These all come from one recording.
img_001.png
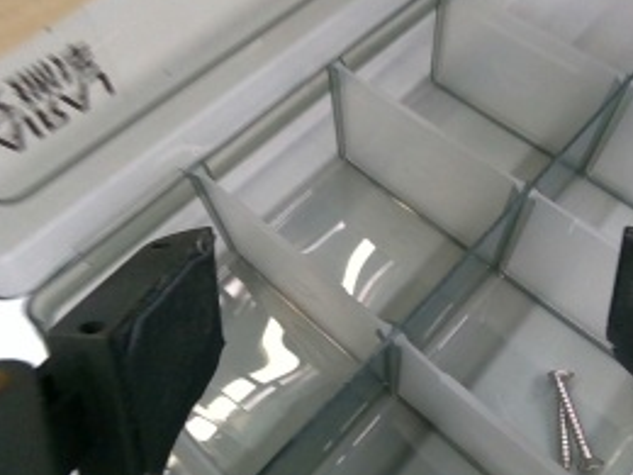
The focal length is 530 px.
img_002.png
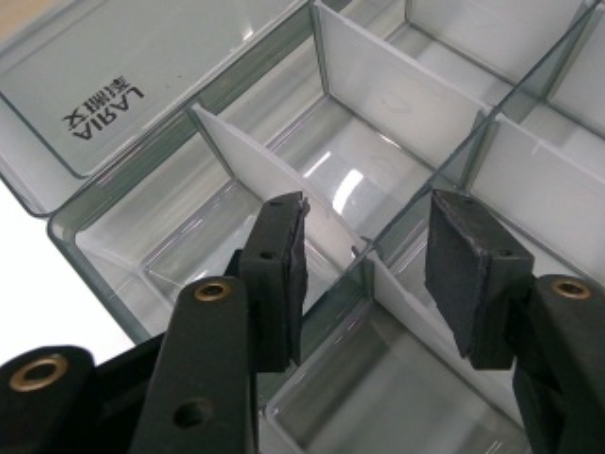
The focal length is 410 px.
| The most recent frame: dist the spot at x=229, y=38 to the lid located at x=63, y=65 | 75 mm |
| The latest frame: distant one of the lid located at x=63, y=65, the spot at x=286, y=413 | the lid located at x=63, y=65 |
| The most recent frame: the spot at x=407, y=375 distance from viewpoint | 116 mm |
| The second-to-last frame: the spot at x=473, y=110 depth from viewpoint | 186 mm |
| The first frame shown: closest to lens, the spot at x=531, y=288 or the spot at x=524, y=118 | the spot at x=531, y=288 |
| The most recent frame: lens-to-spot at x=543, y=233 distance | 119 mm |
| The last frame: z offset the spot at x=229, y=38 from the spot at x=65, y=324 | 37 mm |
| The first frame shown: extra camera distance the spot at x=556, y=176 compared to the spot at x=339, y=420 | 21 mm |
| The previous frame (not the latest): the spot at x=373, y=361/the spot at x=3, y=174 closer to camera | the spot at x=373, y=361 |
